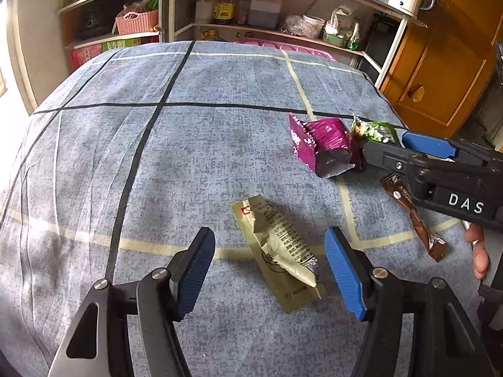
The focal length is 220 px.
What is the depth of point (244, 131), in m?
0.195
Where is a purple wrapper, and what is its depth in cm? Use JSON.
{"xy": [321, 143], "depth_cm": 16.0}
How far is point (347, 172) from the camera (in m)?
0.182
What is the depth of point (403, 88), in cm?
101.2
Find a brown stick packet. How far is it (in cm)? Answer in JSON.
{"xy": [435, 246], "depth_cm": 14.4}
